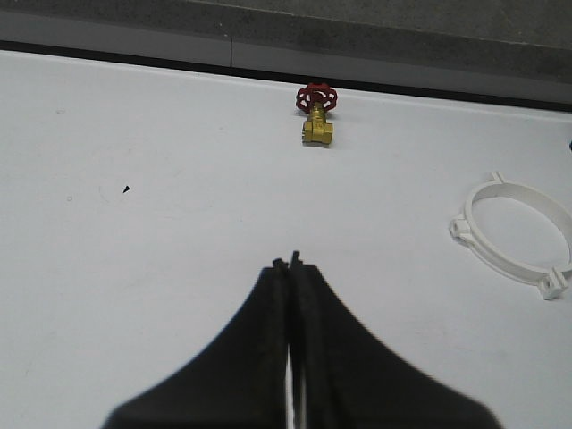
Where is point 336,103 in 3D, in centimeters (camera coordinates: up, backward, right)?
(12.3, -59.2, 6.7)

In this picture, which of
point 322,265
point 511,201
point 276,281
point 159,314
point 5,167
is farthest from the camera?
point 511,201

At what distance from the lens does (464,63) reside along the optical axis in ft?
1.935

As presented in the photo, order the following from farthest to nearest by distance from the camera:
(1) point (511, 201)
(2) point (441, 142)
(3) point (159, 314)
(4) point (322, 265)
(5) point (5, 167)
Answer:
(2) point (441, 142) → (1) point (511, 201) → (5) point (5, 167) → (4) point (322, 265) → (3) point (159, 314)

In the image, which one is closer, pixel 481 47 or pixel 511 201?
pixel 511 201

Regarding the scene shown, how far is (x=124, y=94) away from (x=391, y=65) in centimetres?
34.9

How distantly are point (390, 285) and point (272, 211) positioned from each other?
135mm

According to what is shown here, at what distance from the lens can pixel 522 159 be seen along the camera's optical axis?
1.821ft

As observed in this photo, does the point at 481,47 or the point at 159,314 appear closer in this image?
the point at 159,314

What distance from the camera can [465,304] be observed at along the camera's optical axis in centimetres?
39.5

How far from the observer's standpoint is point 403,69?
1.965ft

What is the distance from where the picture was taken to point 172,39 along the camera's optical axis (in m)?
0.572

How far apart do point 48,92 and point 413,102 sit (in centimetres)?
46.9

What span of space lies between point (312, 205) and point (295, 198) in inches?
0.75

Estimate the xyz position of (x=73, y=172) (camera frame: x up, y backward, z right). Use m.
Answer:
(0.022, -0.445, -0.215)

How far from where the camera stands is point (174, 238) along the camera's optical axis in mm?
406

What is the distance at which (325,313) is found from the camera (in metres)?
0.095

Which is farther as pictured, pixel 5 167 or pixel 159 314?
pixel 5 167

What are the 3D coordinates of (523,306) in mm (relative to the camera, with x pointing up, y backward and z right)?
(-101, -402, 215)

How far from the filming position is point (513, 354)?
366mm

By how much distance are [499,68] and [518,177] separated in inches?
6.41

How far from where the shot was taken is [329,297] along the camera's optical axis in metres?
0.103

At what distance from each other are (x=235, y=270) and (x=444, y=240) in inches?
8.41
